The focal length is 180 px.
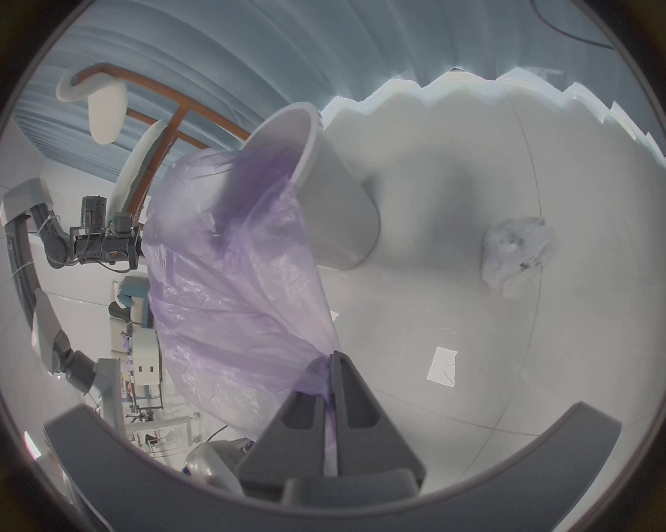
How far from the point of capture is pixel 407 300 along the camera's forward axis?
29.1 cm

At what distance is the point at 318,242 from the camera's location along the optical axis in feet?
0.775

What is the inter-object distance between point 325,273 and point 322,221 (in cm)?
20.1

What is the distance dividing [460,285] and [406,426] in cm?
26.1

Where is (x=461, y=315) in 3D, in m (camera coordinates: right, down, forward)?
(0.200, 0.075, 0.236)

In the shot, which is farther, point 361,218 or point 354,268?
point 354,268

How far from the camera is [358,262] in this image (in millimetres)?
344

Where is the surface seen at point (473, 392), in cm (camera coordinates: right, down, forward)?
(21.8, 19.5, 19.7)

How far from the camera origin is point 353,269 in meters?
0.363

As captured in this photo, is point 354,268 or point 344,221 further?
point 354,268

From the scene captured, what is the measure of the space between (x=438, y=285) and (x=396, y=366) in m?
0.154

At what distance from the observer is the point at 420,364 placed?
25.5 centimetres

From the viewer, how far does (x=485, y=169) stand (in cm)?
23.9

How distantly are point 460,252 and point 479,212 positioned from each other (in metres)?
0.079

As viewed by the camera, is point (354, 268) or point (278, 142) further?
point (354, 268)

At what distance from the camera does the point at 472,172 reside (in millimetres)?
253

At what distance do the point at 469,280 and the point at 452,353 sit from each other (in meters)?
0.116

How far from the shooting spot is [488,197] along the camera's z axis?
0.234m

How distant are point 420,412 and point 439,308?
0.183 metres

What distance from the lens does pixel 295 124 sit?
0.759 ft

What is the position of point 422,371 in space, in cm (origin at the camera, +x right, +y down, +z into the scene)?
(14.9, 17.2, 25.1)
